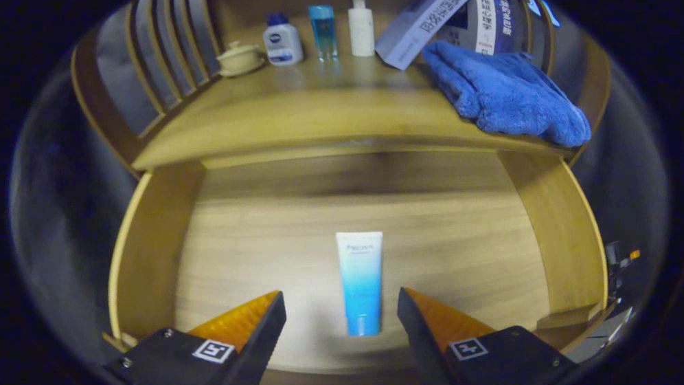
the depth at the spot at (226, 302)? In m, please.
Answer: Approx. 0.202 m
the depth at the spot at (265, 267)? In m, please.
Answer: Approx. 0.232 m
the depth at the spot at (482, 274)? In m, please.
Answer: Approx. 0.210 m
